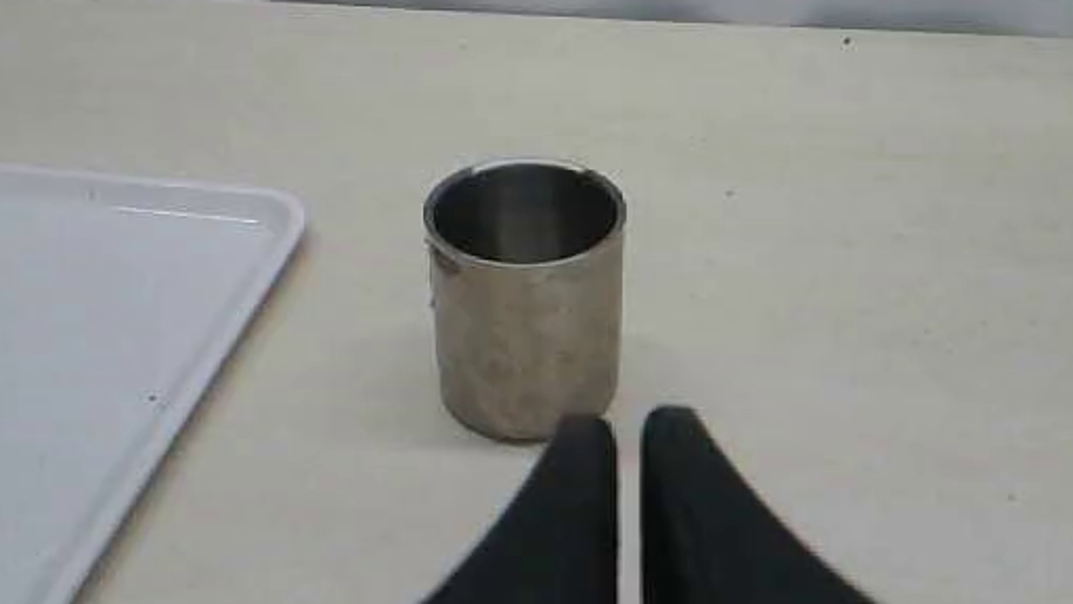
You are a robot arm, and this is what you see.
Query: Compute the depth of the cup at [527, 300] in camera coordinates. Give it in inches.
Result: 13.3
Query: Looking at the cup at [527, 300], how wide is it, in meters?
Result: 0.068
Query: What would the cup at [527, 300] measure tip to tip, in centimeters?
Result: 10.3
